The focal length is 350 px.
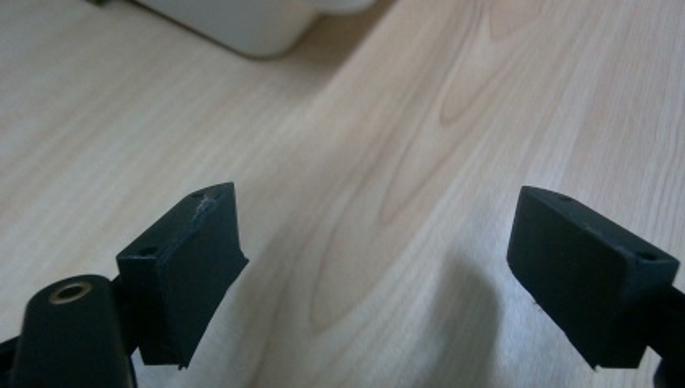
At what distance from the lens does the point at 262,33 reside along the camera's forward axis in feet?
0.437

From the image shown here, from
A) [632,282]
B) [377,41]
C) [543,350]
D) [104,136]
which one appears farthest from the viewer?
[377,41]

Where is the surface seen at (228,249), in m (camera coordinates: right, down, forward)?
(-0.028, 0.014, 0.087)

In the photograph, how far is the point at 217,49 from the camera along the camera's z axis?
15.2 centimetres

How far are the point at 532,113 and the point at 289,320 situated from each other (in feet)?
0.394

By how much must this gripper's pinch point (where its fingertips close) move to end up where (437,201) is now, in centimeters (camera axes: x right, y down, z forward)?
(2.3, -0.5, 0.6)

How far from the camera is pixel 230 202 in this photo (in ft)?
0.290

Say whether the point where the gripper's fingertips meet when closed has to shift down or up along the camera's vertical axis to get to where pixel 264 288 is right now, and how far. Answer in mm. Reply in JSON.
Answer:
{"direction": "down", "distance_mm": 21}

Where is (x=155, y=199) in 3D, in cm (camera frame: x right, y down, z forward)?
(-6.3, 0.2, 11.7)

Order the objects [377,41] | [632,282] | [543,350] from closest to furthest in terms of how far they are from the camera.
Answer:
[632,282] → [543,350] → [377,41]

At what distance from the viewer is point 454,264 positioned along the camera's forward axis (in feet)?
0.360

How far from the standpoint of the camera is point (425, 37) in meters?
0.159

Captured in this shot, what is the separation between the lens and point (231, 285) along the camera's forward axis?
10.5 centimetres

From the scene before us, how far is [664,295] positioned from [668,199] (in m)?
0.085

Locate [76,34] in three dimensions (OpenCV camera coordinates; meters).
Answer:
(-0.119, -0.071, 0.155)

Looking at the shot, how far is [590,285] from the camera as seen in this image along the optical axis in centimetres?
6.9

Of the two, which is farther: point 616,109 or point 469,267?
point 616,109

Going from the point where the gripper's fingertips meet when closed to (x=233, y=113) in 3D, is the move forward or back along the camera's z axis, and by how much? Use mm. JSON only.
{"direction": "forward", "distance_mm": 22}

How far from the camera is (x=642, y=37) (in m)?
0.163

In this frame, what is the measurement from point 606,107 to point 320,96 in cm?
11.7

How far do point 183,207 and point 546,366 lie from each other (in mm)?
105

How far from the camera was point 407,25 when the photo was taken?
0.163 metres

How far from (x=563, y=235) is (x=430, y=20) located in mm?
128

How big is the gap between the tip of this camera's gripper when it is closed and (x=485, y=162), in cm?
4.9

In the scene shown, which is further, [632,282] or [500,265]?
[500,265]

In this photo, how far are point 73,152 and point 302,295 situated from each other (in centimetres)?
9.9

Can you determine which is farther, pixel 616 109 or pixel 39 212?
pixel 616 109
